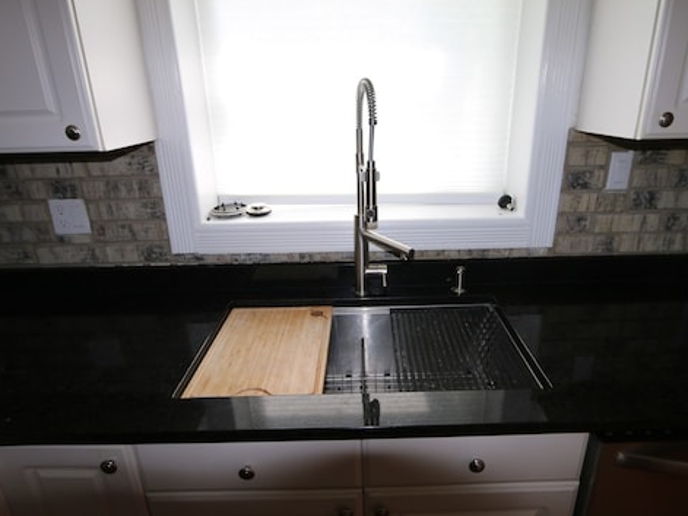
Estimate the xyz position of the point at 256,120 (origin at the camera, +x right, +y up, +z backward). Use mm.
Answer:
(-291, 463, -1408)

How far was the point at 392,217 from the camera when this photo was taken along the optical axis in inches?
54.6

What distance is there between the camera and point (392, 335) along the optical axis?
4.26 feet

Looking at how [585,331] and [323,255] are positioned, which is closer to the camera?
[585,331]

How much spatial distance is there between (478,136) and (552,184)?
0.97ft

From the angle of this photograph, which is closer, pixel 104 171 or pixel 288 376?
pixel 288 376

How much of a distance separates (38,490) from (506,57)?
1693 millimetres

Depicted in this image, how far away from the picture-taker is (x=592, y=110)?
1.14 meters

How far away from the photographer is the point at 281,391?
1042 millimetres

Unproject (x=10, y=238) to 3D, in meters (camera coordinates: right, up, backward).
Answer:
(-1.09, 0.06, -1.43)

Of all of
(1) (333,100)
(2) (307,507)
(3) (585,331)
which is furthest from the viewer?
(1) (333,100)

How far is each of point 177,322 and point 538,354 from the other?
1029 mm

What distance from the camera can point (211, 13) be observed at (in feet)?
4.24

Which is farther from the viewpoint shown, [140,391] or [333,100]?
[333,100]

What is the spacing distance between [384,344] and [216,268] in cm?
62

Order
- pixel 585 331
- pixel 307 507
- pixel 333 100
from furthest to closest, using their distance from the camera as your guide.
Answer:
1. pixel 333 100
2. pixel 585 331
3. pixel 307 507

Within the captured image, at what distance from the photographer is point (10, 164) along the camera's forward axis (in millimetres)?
1341

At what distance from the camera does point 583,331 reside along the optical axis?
45.5 inches

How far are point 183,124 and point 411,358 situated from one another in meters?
0.97

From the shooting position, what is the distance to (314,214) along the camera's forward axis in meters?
1.44

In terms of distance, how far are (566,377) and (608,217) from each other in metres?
0.67

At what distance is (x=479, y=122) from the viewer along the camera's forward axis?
1377 millimetres

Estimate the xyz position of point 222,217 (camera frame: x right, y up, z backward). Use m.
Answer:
(-0.40, 0.14, -1.42)
